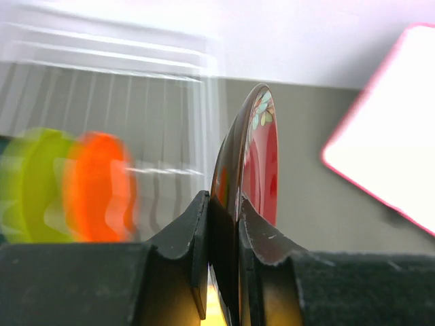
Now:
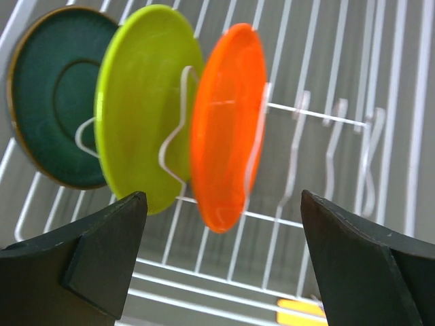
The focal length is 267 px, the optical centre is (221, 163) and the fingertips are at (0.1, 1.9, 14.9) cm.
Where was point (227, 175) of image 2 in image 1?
[97, 220]
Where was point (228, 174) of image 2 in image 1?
[98, 219]
